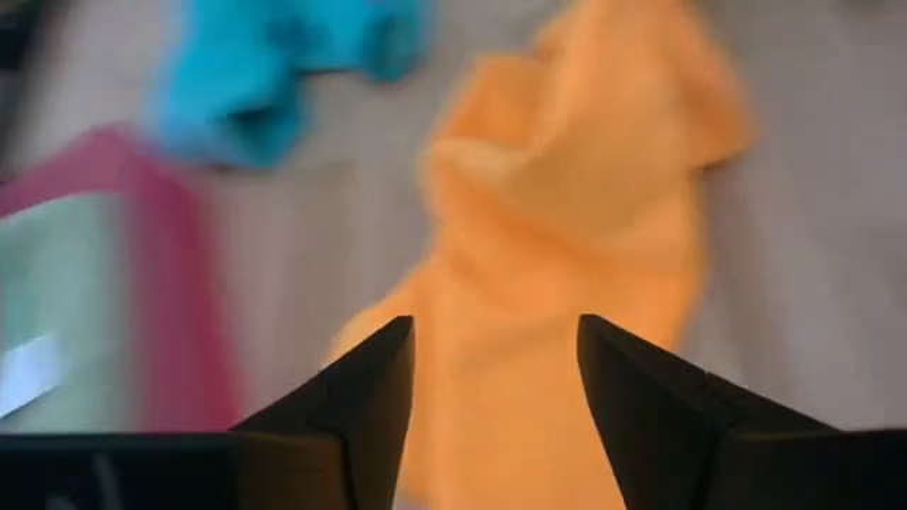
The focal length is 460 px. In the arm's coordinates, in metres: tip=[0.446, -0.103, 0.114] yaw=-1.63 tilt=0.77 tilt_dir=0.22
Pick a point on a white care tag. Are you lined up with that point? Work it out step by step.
White care tag: at (33, 363)
Going straight down, the gripper lands at: (543, 386)
Offset right in the picture ≈ -0.274 m
Offset up in the picture ≈ 0.018 m
Picture right, in the arm's axes = (cos(yaw), sin(yaw)) = (cos(-1.63), sin(-1.63)) = (-0.059, -0.998)
Picture up, in the arm's axes = (-sin(yaw), cos(yaw)) = (0.998, -0.059)
Move = offset right × picture right + offset up × picture up = -0.274 × (-0.059, -0.998) + 0.018 × (0.998, -0.059) = (0.034, 0.272) m
Goal = tip + move = (0.446, -0.103) + (0.034, 0.272) = (0.480, 0.169) m
Length of the move = √(0.034² + 0.272²) = 0.274 m
Lined up (within 0.02 m)? 0.274 ≥ 0.02, so no
